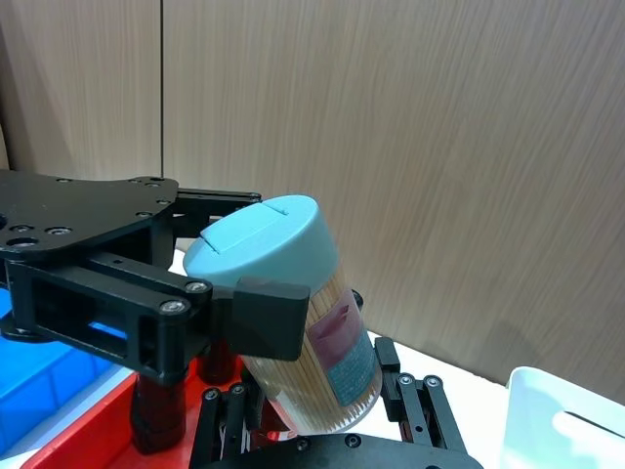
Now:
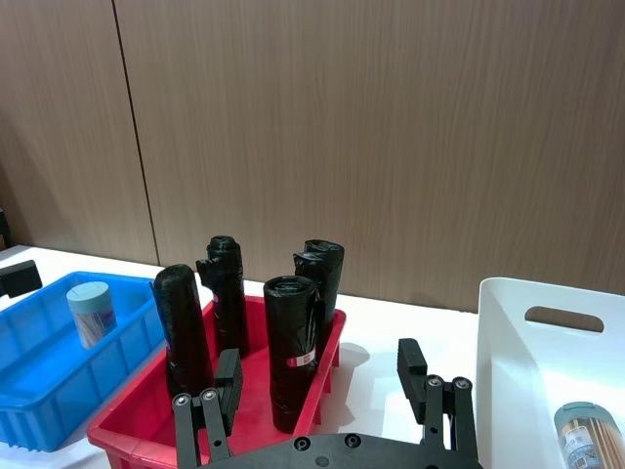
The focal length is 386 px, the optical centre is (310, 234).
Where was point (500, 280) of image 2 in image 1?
[535, 373]
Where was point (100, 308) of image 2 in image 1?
hidden
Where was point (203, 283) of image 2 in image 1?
hidden
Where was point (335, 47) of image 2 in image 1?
[405, 50]
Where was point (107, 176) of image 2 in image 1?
[124, 137]
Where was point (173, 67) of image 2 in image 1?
[214, 34]
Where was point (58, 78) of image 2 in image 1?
[88, 19]
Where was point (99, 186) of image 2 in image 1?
[114, 145]
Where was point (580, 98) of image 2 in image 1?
out of view
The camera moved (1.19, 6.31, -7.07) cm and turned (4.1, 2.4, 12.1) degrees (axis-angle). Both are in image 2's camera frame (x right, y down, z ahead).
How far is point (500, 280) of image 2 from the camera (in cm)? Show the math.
Same point in image 1: (535, 373)
Lens distortion: small
With the camera's turn undone = (535, 373) rotated by (-4.1, -2.4, -12.1) degrees = (546, 352)
Parallax in y = 352 - 280 = 72 px
Pixels from centre = 352 - 234 = 118 px
Depth = (focal length · move down - pixels from centre · move ahead) / parallax = (386 · 6.31 - 118 · (-7.07)) / 72 = (2435.66 - (-834.26)) / 72 = 3269.92 / 72 = 45.4 cm
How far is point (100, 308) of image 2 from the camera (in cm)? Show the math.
Same point in image 1: hidden, so can't triangulate
Estimated depth ≈ 49.8 cm
